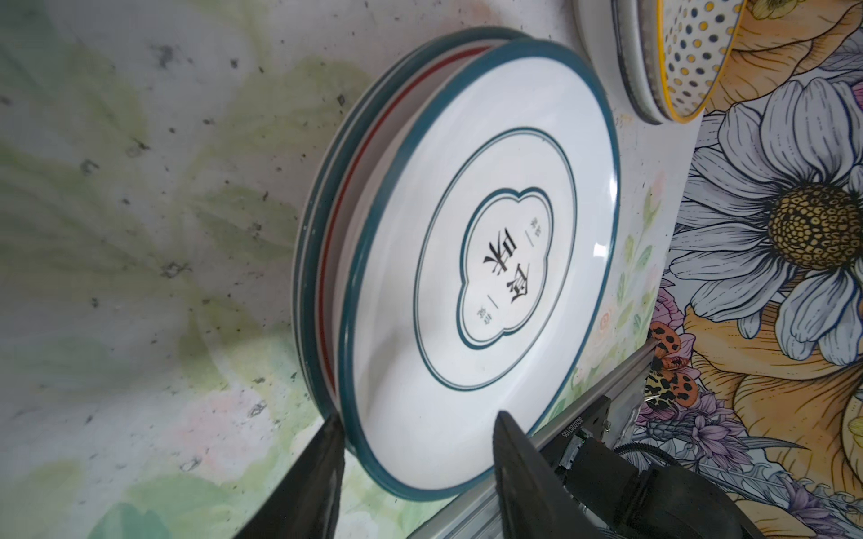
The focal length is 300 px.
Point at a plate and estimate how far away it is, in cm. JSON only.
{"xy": [474, 262], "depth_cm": 13.6}
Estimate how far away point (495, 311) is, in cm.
15.4
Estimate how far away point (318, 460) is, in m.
0.074
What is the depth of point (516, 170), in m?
0.133
